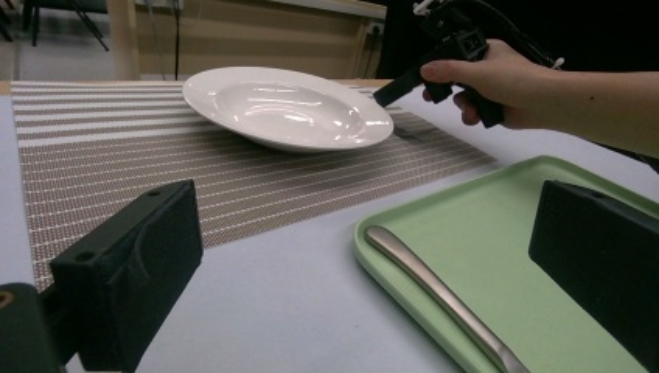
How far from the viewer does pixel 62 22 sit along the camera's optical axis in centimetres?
301.0

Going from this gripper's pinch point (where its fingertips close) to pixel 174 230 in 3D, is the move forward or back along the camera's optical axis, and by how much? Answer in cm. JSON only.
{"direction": "back", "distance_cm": 3.6}

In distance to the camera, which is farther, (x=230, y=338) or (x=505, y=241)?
(x=505, y=241)

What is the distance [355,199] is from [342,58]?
1.902m

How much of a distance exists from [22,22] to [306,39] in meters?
2.586

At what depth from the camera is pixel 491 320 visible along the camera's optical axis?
0.198 meters

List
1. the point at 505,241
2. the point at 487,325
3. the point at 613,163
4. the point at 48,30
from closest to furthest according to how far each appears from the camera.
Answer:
1. the point at 487,325
2. the point at 505,241
3. the point at 613,163
4. the point at 48,30

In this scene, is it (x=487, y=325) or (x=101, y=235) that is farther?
(x=487, y=325)

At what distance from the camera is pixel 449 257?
24.1 cm

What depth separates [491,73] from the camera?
1.146ft

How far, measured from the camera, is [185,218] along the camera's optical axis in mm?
81

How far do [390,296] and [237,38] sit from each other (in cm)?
160.9

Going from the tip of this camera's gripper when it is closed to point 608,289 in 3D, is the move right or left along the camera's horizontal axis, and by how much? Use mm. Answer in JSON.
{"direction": "right", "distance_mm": 57}

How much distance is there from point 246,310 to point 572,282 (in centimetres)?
14.2

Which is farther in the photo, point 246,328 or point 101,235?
point 246,328

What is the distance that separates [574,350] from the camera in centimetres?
19.3

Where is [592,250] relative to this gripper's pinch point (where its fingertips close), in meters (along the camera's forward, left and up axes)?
(-0.028, -0.056, -0.014)

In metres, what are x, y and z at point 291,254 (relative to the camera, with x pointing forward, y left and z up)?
(0.215, 0.024, -0.043)

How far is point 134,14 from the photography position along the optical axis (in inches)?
50.74

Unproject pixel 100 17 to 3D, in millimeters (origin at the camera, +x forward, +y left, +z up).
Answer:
(2906, 1991, 1468)

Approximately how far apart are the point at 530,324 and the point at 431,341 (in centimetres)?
7.0

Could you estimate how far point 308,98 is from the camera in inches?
16.41

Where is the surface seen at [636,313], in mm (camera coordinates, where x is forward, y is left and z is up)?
(74, -68, -28)

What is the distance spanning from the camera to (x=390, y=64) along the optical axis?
1.671 m

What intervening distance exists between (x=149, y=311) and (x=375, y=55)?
2248 millimetres

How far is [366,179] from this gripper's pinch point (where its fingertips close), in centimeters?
20.5

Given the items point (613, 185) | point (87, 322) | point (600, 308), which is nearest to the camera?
point (87, 322)
